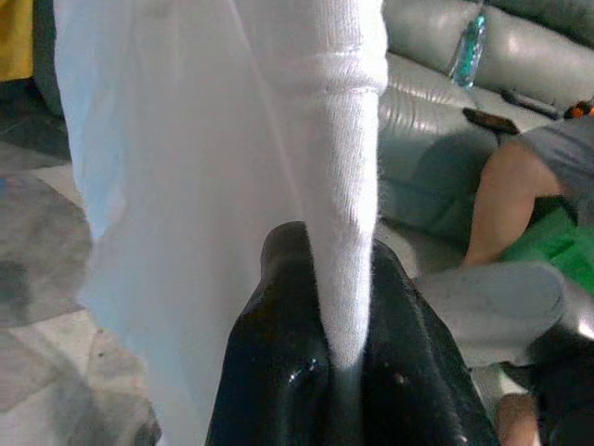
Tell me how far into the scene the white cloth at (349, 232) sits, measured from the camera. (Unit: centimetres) 5.8 centimetres
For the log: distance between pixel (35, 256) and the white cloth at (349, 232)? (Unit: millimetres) 1051 millimetres
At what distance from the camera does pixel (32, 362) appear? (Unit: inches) 29.9 inches
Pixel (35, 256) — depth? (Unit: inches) 34.9 inches
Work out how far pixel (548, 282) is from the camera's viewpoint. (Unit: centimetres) 31.7 centimetres
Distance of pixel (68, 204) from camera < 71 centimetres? nope
